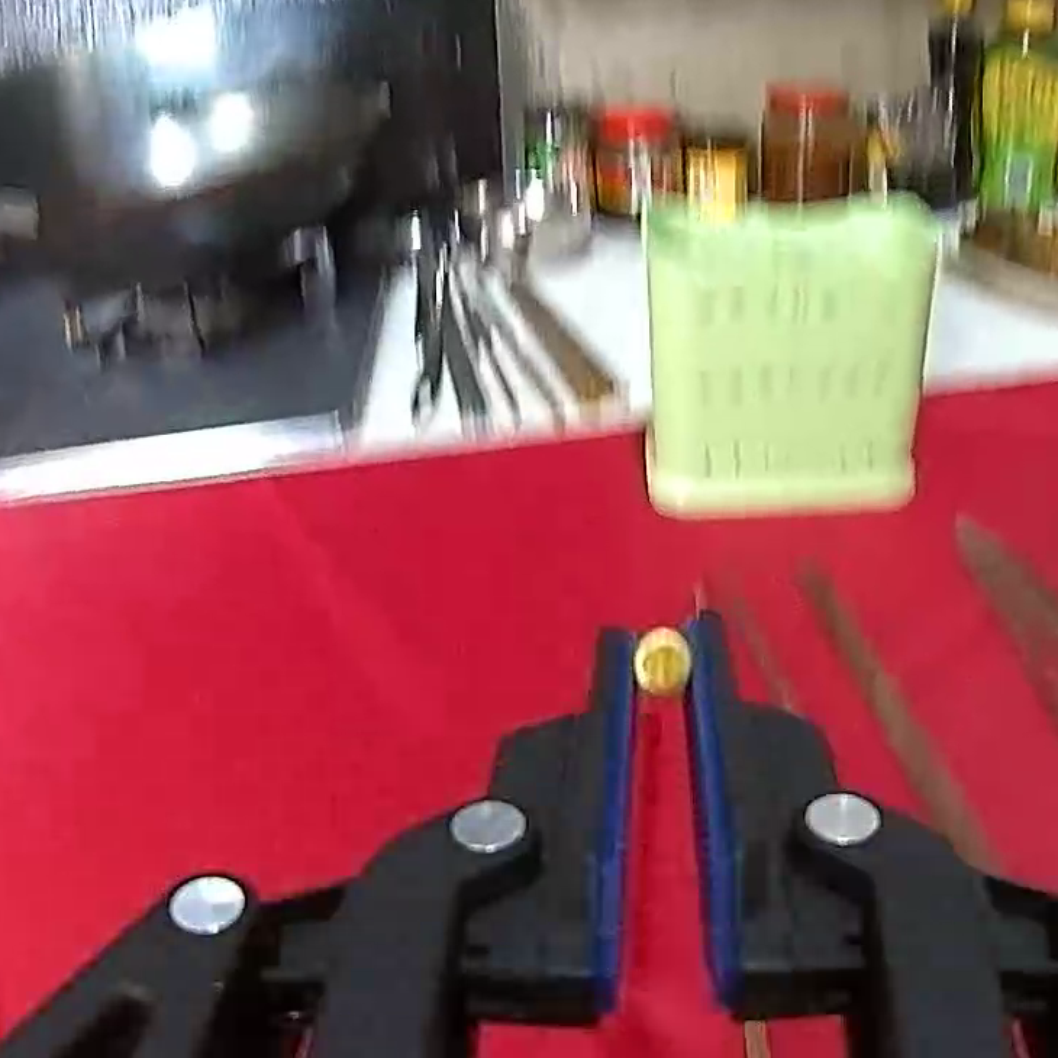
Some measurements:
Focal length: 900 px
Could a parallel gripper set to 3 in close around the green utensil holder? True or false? false
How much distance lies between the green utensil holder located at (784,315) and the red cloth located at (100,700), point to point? Somewhere around 14.0 in.
